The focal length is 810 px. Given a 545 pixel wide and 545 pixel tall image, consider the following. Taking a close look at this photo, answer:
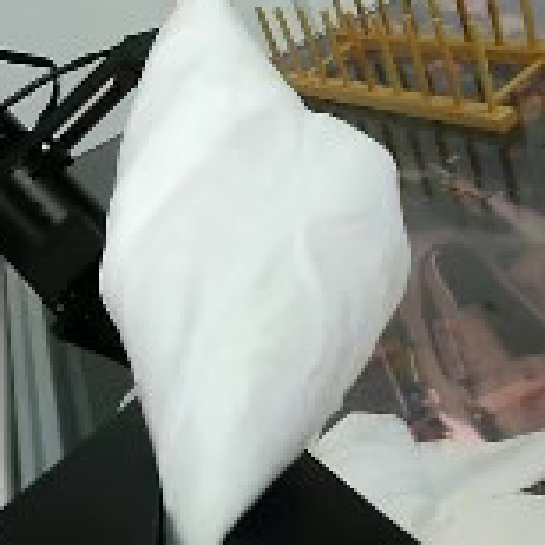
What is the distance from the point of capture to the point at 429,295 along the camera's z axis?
615 mm

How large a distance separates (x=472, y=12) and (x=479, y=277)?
1.790 ft

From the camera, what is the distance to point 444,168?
2.510ft

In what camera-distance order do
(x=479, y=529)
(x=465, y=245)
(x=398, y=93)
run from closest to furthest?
1. (x=479, y=529)
2. (x=465, y=245)
3. (x=398, y=93)

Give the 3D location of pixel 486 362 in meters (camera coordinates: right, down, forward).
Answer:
(0.137, 0.058, 0.538)

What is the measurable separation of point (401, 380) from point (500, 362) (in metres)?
0.063

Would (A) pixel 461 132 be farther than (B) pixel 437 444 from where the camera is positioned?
Yes

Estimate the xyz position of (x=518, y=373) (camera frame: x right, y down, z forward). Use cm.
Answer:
(15.1, 6.3, 52.1)

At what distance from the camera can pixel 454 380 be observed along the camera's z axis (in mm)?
535

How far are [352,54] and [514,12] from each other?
0.195 m

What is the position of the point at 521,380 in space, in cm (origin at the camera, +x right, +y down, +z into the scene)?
(15.2, 6.7, 51.5)

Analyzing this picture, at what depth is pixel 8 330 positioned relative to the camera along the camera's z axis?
79.3cm

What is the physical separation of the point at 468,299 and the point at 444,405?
10.6 centimetres

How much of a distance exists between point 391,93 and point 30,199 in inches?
21.36

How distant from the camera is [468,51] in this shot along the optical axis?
3.109 ft

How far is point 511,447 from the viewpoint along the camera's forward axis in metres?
0.466

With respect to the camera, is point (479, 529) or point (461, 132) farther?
point (461, 132)

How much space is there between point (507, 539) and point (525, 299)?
20.1 centimetres

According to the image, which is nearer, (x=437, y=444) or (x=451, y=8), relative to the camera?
(x=437, y=444)

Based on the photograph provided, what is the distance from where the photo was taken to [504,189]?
0.702 metres

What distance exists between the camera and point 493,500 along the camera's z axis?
44.3 cm

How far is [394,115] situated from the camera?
0.901 m

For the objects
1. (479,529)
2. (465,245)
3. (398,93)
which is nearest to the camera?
(479,529)
